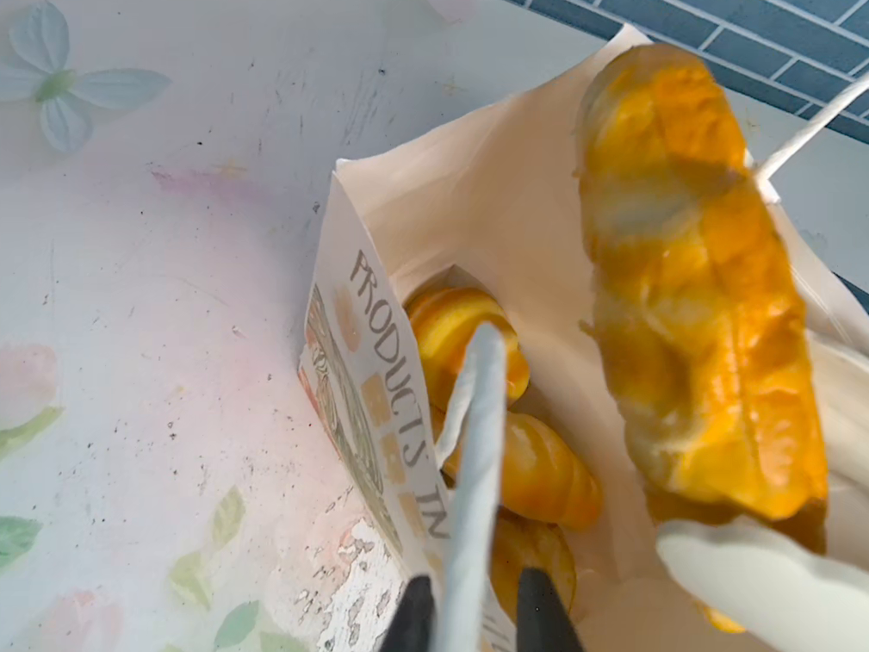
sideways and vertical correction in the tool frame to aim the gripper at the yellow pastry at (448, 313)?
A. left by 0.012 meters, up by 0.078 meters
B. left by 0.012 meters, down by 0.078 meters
B
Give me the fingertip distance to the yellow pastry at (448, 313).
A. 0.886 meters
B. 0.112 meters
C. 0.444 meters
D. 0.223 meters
D
